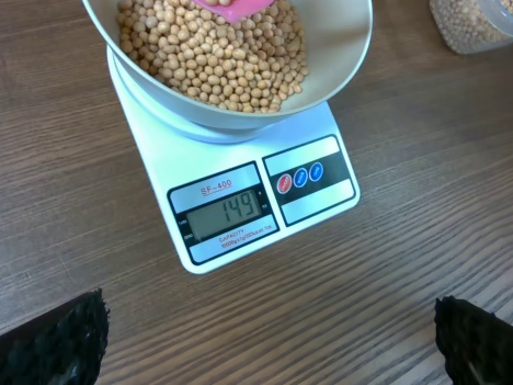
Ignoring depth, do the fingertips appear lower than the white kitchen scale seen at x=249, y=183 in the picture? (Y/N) Y
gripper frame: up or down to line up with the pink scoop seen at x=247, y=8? Up
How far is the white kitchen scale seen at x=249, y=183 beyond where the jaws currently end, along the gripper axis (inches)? Approximately 6.5 inches
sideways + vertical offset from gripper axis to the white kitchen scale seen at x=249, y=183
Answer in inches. Left 0.9 inches / down 1.6 inches
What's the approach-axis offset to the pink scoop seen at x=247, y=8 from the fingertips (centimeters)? Approximately 13.7 centimeters
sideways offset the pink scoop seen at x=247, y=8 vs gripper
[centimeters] Left 1.7 centimeters
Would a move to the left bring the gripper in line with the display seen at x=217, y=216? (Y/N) Y
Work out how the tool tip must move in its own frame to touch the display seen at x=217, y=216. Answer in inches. Left 1.7 inches / down 2.2 inches / forward 5.8 inches
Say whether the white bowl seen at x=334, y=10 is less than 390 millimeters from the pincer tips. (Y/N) Y
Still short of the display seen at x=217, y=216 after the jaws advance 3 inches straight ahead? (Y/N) Y
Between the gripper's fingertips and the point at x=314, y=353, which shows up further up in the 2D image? The gripper's fingertips
